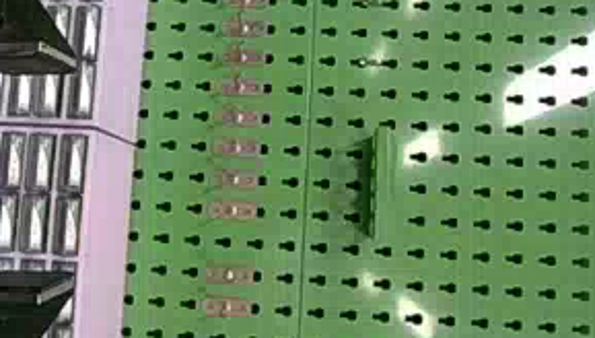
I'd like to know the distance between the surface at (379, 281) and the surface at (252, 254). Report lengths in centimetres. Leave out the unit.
20.3

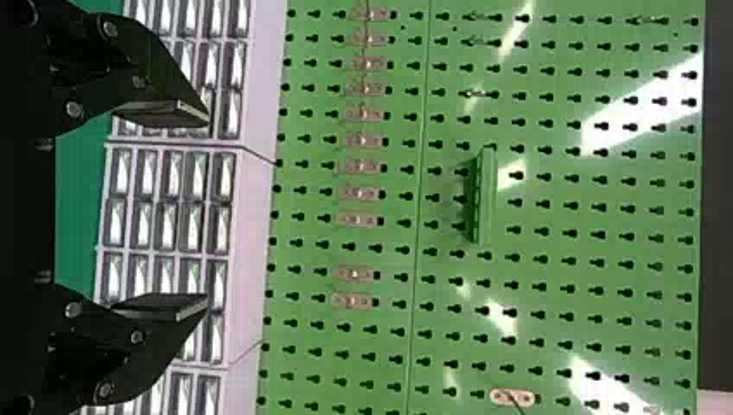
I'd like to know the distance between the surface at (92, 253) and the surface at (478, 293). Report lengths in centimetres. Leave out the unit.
63.5

